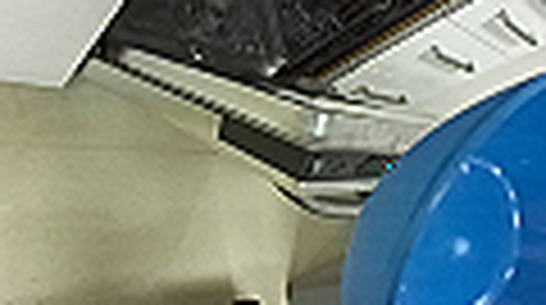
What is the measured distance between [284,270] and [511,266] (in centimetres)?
110.4

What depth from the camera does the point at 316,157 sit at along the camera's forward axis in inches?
15.65

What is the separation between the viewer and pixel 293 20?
122.7 cm

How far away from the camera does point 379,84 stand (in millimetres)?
1226

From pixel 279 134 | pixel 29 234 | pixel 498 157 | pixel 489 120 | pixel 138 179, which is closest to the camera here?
pixel 489 120

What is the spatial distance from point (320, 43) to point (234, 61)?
0.243m

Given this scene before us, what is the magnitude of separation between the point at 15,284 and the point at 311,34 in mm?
929

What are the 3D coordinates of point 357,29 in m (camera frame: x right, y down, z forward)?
(0.213, -0.311, 1.047)

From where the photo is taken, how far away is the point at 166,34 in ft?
3.345

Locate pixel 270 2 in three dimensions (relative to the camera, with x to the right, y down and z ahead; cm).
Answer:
(-0.6, -45.5, 125.6)

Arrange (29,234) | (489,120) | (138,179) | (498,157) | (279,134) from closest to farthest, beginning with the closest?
(489,120) → (498,157) → (279,134) → (29,234) → (138,179)

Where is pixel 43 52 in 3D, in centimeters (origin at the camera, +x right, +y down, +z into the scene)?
(-41.4, -18.1, 75.1)

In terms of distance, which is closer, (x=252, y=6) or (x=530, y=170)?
(x=530, y=170)

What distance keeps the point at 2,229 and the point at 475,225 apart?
0.902 m

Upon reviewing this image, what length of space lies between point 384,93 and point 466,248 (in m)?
1.156

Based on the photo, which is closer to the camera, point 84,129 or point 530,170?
point 530,170

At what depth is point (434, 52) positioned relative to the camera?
3.407 ft

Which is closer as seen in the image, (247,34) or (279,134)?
(279,134)

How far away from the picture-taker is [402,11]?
0.960 m

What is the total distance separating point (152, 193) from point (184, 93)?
0.549 m

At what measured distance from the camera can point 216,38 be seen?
112.9cm

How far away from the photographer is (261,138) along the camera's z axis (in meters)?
0.432

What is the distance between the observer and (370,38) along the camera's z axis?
3.365ft
